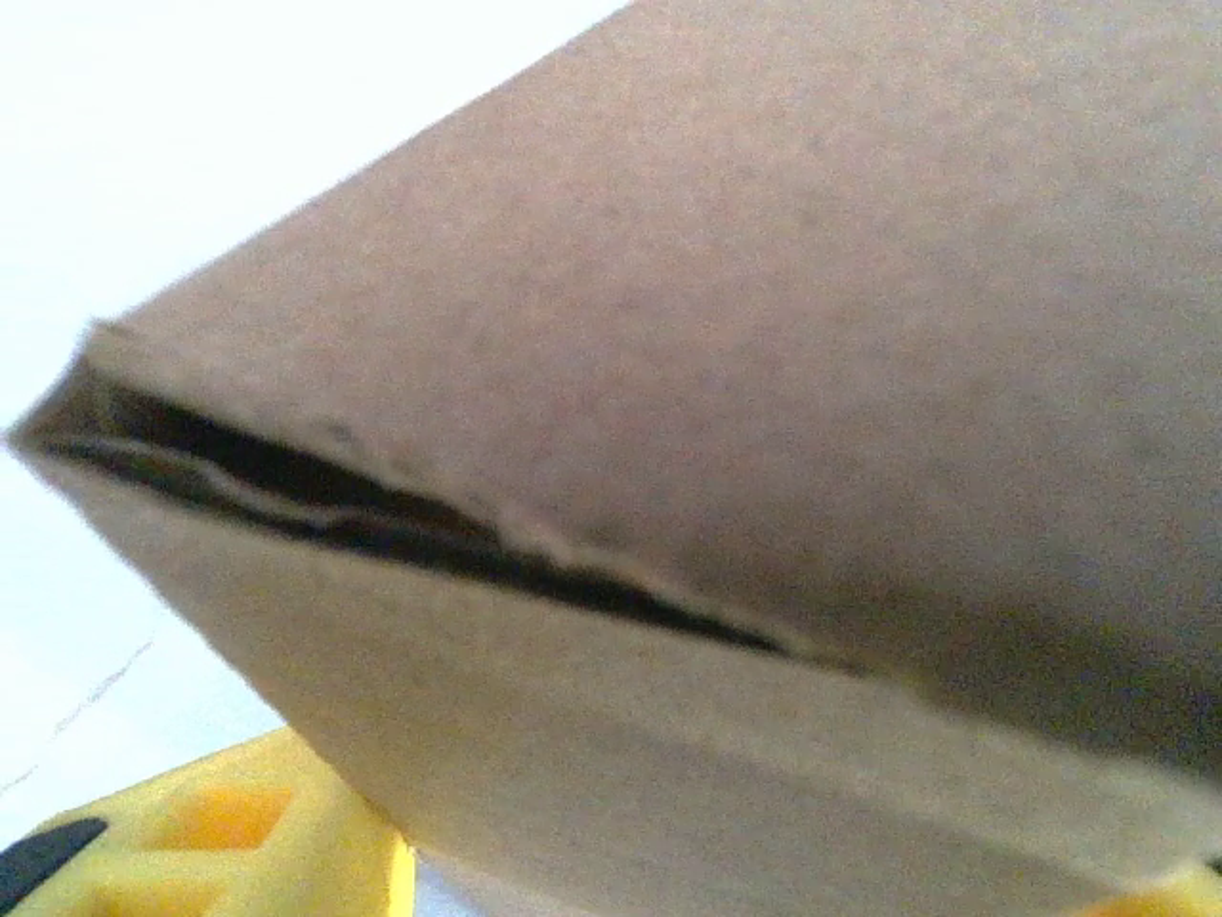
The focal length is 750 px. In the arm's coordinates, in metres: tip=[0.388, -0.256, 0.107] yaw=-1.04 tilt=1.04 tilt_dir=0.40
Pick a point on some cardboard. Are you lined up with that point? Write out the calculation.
Cardboard: at (701, 497)
Going straight down, the gripper lands at: (624, 737)
Gap right in the picture ≈ -0.008 m (as if seen from straight overhead; perspective puts the point's pixel right of the landing spot)
Gap up in the picture ≈ 0.000 m
Picture right, in the arm's axes = (cos(yaw), sin(yaw)) = (cos(-1.04), sin(-1.04)) = (0.506, -0.862)
Picture up, in the arm's axes = (-sin(yaw), cos(yaw)) = (0.862, 0.506)
Move = gap right × picture right + gap up × picture up = -0.008 × (0.506, -0.862) + 0.000 × (0.862, 0.506) = (-0.004, 0.007) m
Target = tip + move = (0.388, -0.256) + (-0.004, 0.007) = (0.384, -0.249) m
Distance to move = √((-0.004)² + 0.007²) = 0.008 m
Lined up (within 0.02 m)? 0.008 < 0.02, so yes
